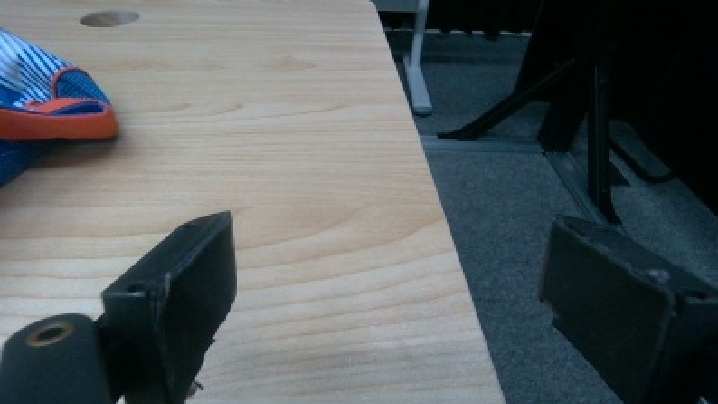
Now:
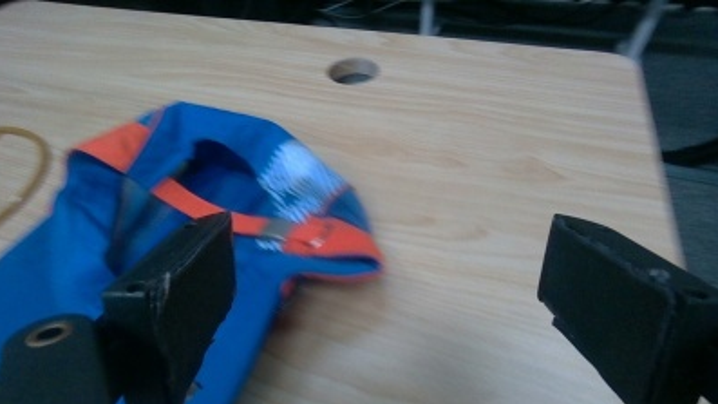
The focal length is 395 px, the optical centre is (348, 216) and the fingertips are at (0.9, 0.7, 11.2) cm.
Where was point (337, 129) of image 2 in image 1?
[87, 57]
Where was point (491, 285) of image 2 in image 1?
[246, 137]
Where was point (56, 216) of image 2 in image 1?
out of view
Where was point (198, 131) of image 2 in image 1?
out of view
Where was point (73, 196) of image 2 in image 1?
out of view
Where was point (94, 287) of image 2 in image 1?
out of view
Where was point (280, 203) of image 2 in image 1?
out of view
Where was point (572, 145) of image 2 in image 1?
[322, 47]
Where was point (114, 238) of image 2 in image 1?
out of view
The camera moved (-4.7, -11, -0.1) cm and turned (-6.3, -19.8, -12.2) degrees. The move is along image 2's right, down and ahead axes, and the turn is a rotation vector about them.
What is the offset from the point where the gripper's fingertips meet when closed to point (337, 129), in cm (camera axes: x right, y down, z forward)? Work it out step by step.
Match in image 1: (87, 57)
Lens distortion: small
Corrected for the turn = (87, 57) rotated by (6.3, 19.8, 12.2) degrees = (281, -5)
Shift in y = -5 - 129 = -134 px
Pixels from centre = -5 - 216 = -221 px
Depth = (focal length * move down - pixels from centre * move ahead) / shift = (395 * (-11) - (-221) * (-0.1)) / (-134) = (-4345 - 22.1) / (-134) = -4367.1 / (-134) = 32.6 cm
Right of the camera = (x - centre x) * depth / focal length = (337 - 348) * 32.6 / 395 = -0.9 cm
Down from the camera = (y - centre y) * depth / focal length = (129 - 216) * 32.6 / 395 = -7.2 cm
From the fingertips = (right, down, depth) - fingertips = (-0.9, -7.2, 32.6) - (0.9, 0.7, 11.2) = (-1.8, -7.9, 21.4) cm
If I closed now, would that point be between the fingertips? no
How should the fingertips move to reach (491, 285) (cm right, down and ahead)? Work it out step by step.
Match in image 1: (246, 137)
Lens distortion: small
Corrected for the turn = (246, 137) rotated by (6.3, 19.8, 12.2) degrees = (407, 87)
Shift in y = 87 - 285 = -198 px
Pixels from centre = 87 - 216 = -129 px
Depth = (focal length * move down - pixels from centre * move ahead) / shift = (395 * (-11) - (-129) * (-0.1)) / (-198) = (-4345 - 12.9) / (-198) = -4357.9 / (-198) = 22.0 cm
Right of the camera = (x - centre x) * depth / focal length = (491 - 348) * 22.0 / 395 = 8.0 cm
Down from the camera = (y - centre y) * depth / focal length = (285 - 216) * 22.0 / 395 = 3.8 cm
From the fingertips = (right, down, depth) - fingertips = (8.0, 3.8, 22.0) - (0.9, 0.7, 11.2) = (7.1, 3.1, 10.8) cm
If I closed now, would that point be between the fingertips? no
